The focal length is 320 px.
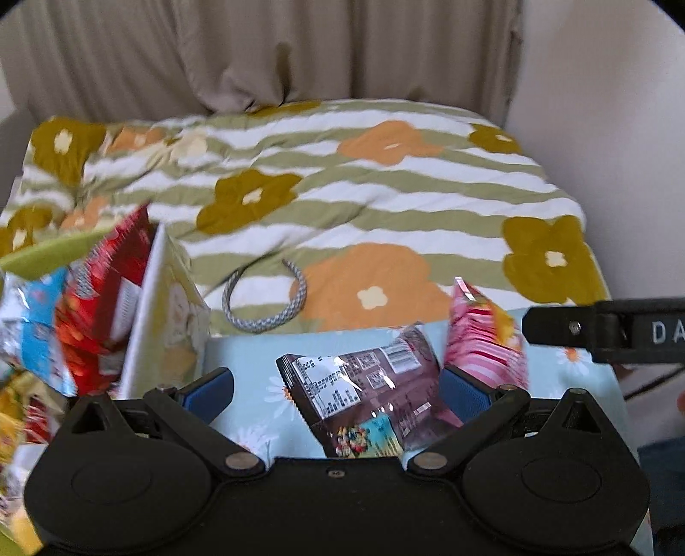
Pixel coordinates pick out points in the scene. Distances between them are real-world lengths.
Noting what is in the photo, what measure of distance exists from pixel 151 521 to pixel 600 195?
41.26 inches

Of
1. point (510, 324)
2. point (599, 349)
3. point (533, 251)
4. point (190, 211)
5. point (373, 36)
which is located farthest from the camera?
point (373, 36)

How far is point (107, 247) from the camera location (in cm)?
15.9

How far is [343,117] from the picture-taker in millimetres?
834

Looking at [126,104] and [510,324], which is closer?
[510,324]

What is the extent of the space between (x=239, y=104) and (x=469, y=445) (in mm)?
1163

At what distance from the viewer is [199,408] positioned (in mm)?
107

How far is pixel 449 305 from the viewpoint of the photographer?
1.709 ft

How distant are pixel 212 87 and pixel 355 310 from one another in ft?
3.136

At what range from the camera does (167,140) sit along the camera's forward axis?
794 millimetres

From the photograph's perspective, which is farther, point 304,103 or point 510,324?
point 304,103

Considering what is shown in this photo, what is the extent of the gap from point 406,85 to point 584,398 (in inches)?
50.42

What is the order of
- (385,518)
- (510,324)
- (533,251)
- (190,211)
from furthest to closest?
(190,211) → (533,251) → (510,324) → (385,518)

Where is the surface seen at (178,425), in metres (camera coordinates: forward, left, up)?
(0.072, 0.042, -0.034)

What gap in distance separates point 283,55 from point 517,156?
817 millimetres

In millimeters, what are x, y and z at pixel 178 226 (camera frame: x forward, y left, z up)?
(641, 353, 155)

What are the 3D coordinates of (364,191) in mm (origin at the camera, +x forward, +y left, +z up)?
(661, -61, 225)

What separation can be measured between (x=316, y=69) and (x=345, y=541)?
4.042 ft

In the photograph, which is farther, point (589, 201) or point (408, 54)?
point (408, 54)

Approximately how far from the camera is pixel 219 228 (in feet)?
2.086

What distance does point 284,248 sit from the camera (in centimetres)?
58.6

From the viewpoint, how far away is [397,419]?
18.6 centimetres

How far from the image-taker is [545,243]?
576mm
